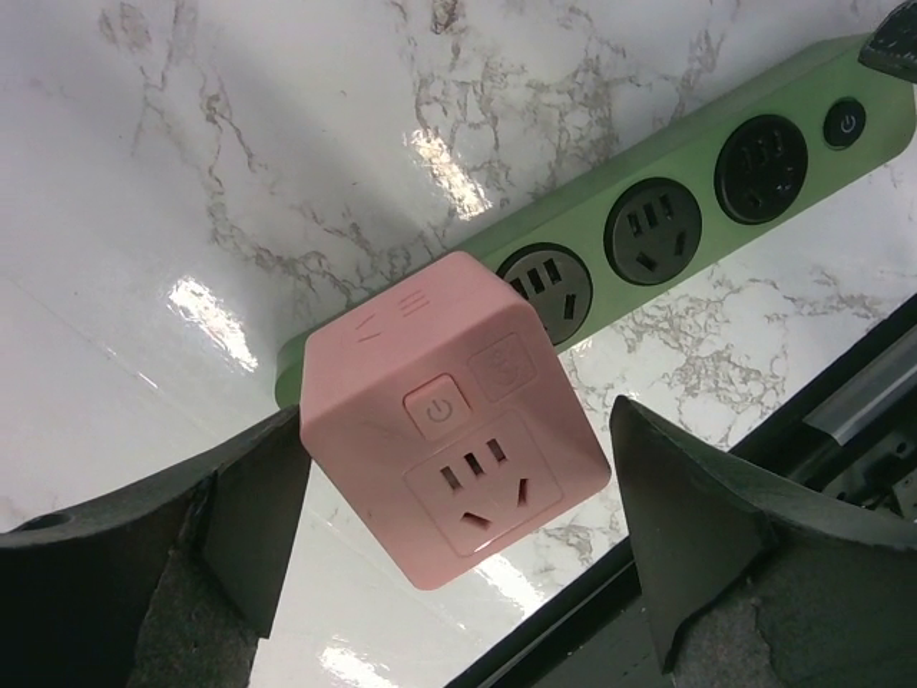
Input: If a vertical line swept across the image from right to left, which would it hit last: the pink plug or the green socket strip?
Output: the pink plug
Input: Suppose the pink plug and the green socket strip swapped spots. In the image, which side of the pink plug would the green socket strip then be on: left or right?
Output: left
Input: Using a heat-style depth colormap where near is light and far is dark, would the pink plug or the green socket strip be the darker patch? Answer the pink plug or the green socket strip.
Output: the green socket strip
Input: First claim: the green socket strip is nearer the camera than the pink plug. Second claim: the pink plug is nearer the camera than the green socket strip. Which is true, the first claim or the second claim?
Output: the second claim
